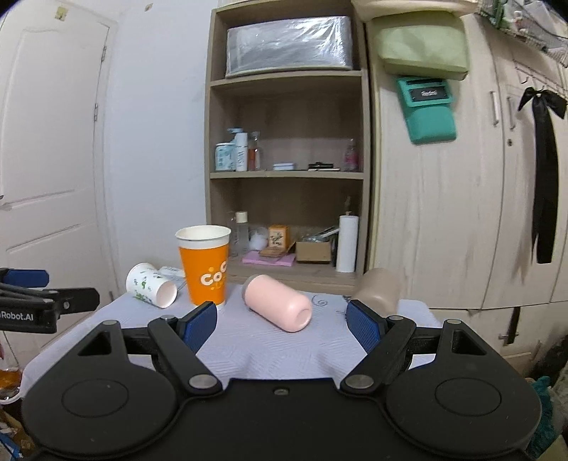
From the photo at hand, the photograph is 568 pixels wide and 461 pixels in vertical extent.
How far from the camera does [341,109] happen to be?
876mm

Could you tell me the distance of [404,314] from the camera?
415 millimetres

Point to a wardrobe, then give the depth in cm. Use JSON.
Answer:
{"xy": [462, 195], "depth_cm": 56.3}

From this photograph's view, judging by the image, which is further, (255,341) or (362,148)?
(362,148)

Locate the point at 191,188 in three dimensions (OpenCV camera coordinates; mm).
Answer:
(-416, -270, 1181)

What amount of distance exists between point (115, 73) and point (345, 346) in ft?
5.638

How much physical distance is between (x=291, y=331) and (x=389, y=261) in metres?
0.406

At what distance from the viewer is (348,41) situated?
572mm

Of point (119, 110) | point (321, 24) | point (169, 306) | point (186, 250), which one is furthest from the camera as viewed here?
point (119, 110)

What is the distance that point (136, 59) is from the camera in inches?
40.90

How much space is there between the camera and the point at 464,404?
0.041 metres

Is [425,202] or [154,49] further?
[154,49]

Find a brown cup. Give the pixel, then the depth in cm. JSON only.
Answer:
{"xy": [380, 289], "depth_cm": 35.7}

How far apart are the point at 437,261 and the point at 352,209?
1.312 feet

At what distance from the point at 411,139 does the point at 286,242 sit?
1.856 feet

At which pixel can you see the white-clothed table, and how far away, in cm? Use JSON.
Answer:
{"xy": [256, 340], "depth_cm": 35.7}

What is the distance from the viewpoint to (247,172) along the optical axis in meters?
0.750

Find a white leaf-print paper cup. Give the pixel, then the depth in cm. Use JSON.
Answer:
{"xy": [151, 290], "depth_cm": 40.6}

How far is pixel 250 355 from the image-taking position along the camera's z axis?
0.326 meters

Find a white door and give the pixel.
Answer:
(46,177)

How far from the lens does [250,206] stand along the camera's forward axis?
1043 mm

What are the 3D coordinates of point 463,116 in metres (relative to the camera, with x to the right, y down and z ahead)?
(0.478, -0.337, 0.505)

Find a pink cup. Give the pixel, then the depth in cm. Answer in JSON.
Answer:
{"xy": [279, 307], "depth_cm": 37.2}
